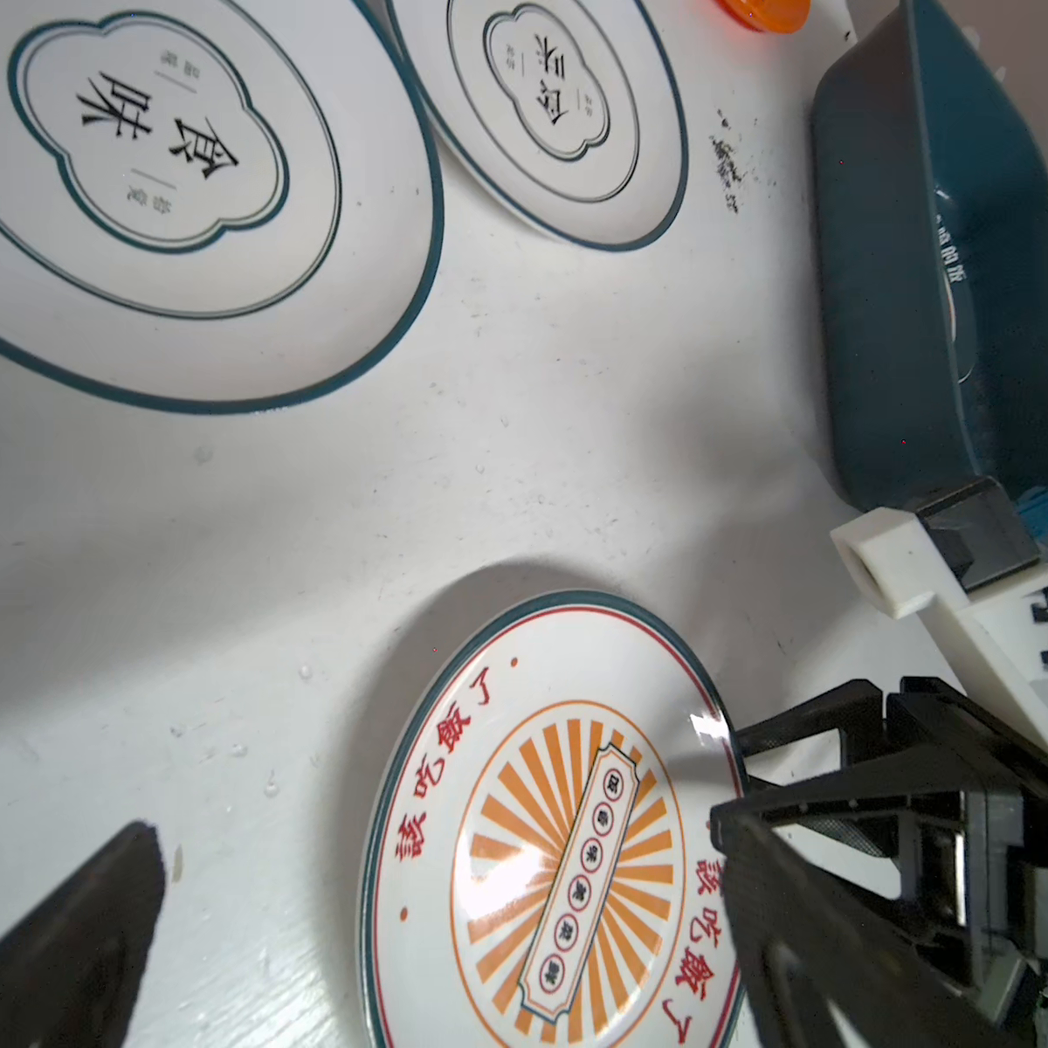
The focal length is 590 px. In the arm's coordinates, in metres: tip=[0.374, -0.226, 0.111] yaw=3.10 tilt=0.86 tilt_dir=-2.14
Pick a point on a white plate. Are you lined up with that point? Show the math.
White plate: at (144, 190)
Spot straight below the gripper: (270, 770)
Error right in the picture ≈ -0.052 m
Error up in the picture ≈ 0.162 m
Picture right, in the arm's axes = (cos(yaw), sin(yaw)) = (cos(3.10), sin(3.10)) = (-0.999, 0.042)
Picture up, in the arm's axes = (-sin(yaw), cos(yaw)) = (-0.042, -0.999)
Move = error right * picture right + error up * picture up = -0.052 * (-0.999, 0.042) + 0.162 * (-0.042, -0.999) = (0.045, -0.164) m
Target = tip + move = (0.374, -0.226) + (0.045, -0.164) = (0.419, -0.390) m
Distance to move = sqrt(0.045^2 + (-0.164)^2) = 0.170 m
Lined up (within 0.02 m)? 0.170 >= 0.02, so no
